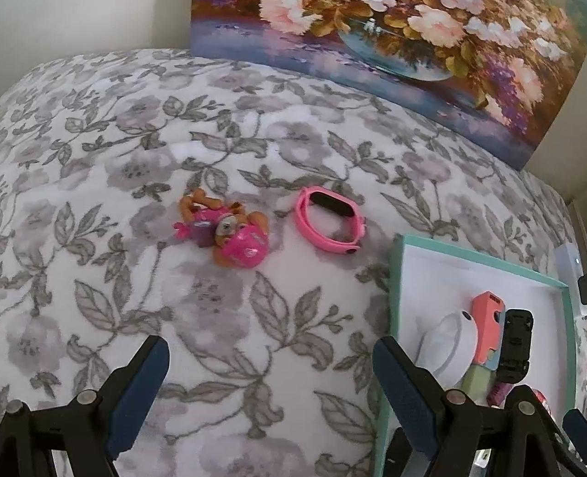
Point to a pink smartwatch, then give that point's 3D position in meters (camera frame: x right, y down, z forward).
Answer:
(330, 219), at (0.033, -0.017, 0.247)

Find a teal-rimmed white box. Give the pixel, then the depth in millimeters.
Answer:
[396,269], 211 millimeters

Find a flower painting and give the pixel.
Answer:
[385, 26]

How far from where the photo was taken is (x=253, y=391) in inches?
6.72

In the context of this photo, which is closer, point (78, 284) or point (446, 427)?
point (446, 427)

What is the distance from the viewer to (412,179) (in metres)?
0.293

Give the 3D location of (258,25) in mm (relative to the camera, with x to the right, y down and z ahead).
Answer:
(-42, -313, 324)

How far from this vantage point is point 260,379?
0.176 meters

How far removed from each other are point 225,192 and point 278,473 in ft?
0.760

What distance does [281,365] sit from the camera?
0.183 meters

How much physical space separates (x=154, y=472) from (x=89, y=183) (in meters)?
0.270

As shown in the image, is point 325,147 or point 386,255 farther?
point 325,147

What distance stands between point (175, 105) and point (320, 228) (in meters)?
0.238

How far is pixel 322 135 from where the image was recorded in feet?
0.990

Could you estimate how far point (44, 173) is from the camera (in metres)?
0.228

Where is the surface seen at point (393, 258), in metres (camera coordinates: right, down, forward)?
(0.083, 0.016, 0.224)

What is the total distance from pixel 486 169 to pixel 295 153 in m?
0.294

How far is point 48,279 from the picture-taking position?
0.177 meters

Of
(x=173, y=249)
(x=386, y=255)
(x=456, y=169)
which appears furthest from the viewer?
(x=456, y=169)

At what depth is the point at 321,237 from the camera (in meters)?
0.222
